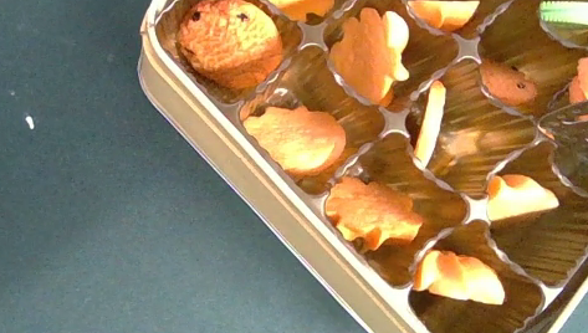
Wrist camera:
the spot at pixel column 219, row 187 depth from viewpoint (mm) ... 231
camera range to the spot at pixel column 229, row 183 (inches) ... 8.8
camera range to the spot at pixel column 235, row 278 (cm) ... 22.9
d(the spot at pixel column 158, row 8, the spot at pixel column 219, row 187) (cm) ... 8.4
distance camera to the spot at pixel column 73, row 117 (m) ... 0.215
